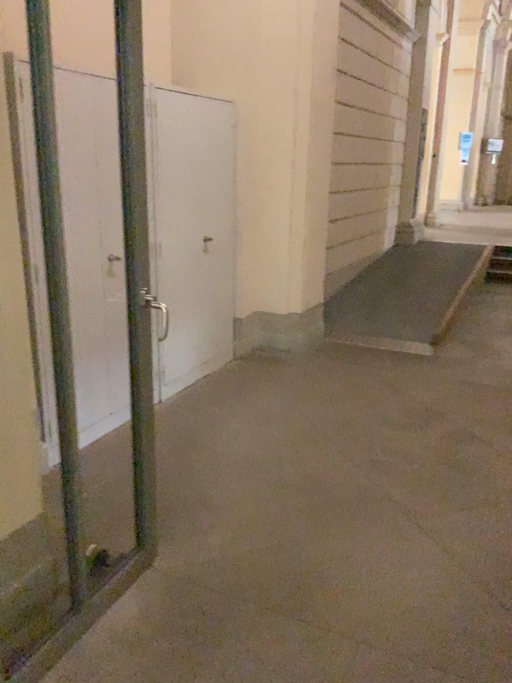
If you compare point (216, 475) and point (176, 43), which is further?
point (176, 43)

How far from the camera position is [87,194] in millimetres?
1787

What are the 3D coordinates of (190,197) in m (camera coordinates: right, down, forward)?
(-0.42, -0.92, 3.91)

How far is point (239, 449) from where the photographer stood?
130 inches

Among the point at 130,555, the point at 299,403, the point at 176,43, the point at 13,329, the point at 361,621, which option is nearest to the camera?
the point at 13,329

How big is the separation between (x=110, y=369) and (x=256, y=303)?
298 cm

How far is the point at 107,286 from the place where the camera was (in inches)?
76.1

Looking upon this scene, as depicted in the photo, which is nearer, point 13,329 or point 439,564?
point 13,329

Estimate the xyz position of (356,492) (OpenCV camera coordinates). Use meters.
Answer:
(0.47, 0.71, 2.89)

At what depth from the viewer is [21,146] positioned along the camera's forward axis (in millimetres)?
1759

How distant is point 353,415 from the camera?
3.79 metres

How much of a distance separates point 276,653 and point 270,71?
3.87m

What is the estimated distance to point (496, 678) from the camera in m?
1.86

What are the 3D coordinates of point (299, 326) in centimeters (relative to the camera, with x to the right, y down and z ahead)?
(35, -12, 494)

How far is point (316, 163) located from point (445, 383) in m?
1.89

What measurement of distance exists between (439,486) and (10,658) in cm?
198

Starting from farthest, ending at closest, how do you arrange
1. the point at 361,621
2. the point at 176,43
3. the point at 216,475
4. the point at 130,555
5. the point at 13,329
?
the point at 176,43 → the point at 216,475 → the point at 130,555 → the point at 361,621 → the point at 13,329

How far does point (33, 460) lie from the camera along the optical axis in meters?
1.99

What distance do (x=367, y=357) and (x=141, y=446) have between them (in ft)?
9.74

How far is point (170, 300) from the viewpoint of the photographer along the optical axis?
12.5 feet

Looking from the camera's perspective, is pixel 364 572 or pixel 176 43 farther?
pixel 176 43

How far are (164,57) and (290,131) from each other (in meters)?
1.03

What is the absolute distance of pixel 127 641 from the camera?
6.39 ft
